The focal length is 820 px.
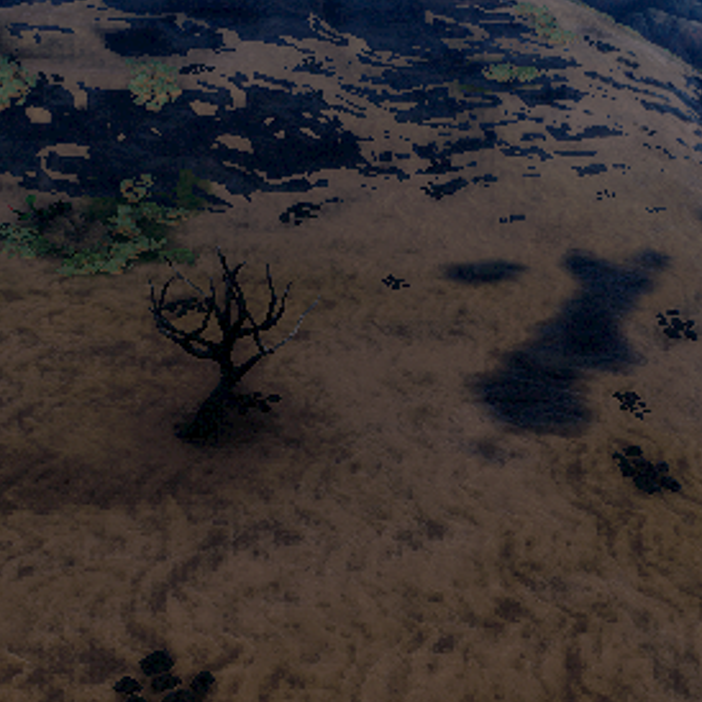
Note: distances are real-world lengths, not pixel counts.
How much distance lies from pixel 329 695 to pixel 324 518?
216cm

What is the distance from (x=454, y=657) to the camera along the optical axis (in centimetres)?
597

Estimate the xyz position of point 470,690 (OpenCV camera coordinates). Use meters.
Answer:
(0.88, 2.44, 5.66)

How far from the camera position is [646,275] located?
13624mm

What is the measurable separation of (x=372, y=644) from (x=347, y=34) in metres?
18.0

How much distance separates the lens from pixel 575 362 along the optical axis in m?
11.1

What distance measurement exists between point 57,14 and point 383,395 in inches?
593

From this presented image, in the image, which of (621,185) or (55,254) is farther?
(621,185)

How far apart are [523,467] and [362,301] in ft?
15.4

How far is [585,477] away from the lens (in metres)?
8.69

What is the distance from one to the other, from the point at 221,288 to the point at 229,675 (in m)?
8.01

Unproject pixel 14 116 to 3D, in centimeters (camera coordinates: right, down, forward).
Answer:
(-622, -439, 1698)

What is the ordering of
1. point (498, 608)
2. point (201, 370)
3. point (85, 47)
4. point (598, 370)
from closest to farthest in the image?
point (498, 608), point (201, 370), point (598, 370), point (85, 47)

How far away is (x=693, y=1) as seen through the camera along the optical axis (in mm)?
33063

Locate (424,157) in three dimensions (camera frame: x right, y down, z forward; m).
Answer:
(1.65, -3.98, 17.28)

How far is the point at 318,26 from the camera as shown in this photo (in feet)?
68.9

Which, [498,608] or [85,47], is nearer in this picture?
[498,608]

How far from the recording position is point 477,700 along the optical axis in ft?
18.3

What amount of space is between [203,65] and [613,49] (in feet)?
35.7

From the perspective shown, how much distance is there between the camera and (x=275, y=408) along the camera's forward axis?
31.1 feet

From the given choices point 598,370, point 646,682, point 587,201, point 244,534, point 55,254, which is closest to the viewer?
point 646,682

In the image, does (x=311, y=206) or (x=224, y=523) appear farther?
(x=311, y=206)

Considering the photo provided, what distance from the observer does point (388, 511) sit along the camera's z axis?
25.4 feet
